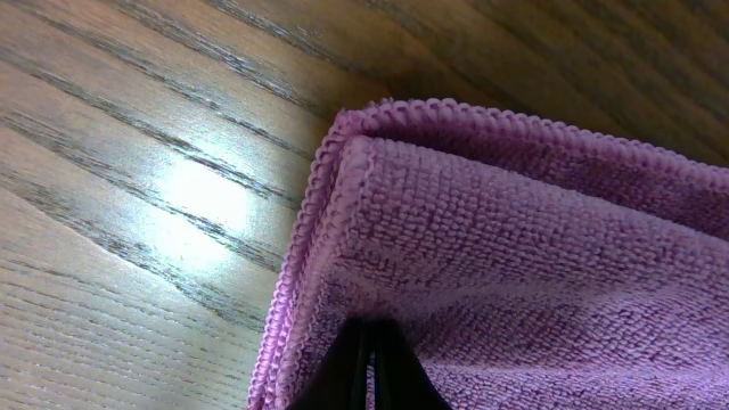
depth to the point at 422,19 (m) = 0.070
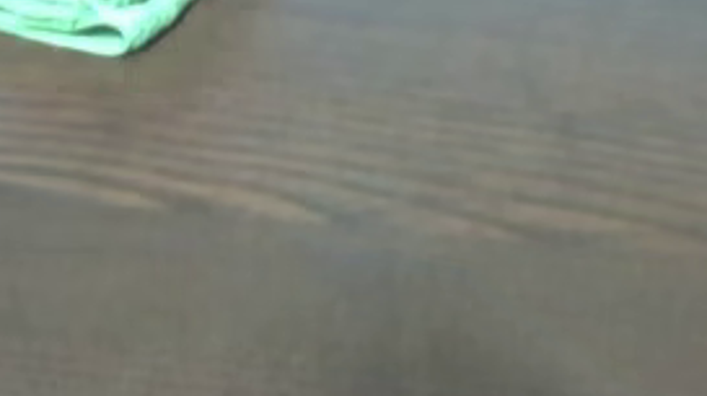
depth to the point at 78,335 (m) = 0.287
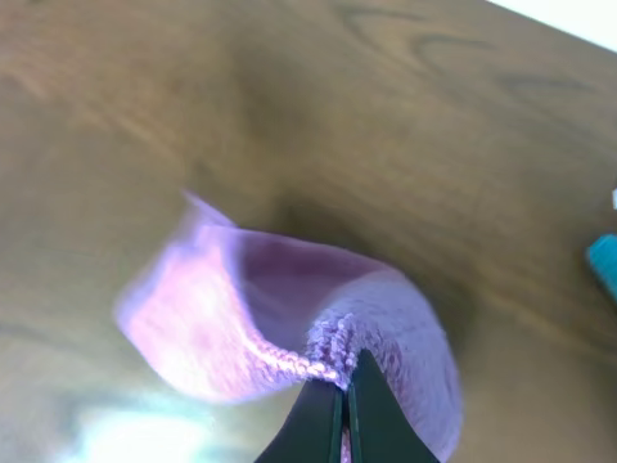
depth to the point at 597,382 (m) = 0.334
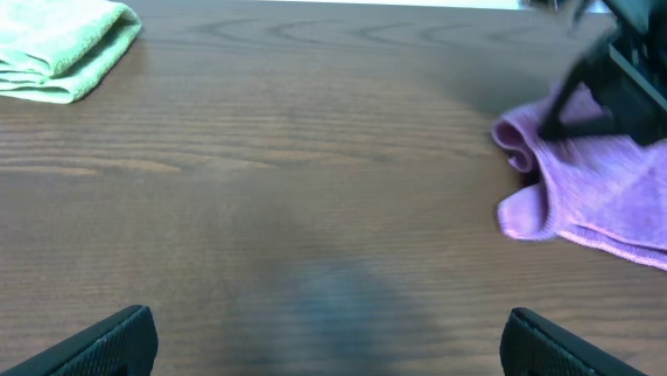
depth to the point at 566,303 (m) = 0.256
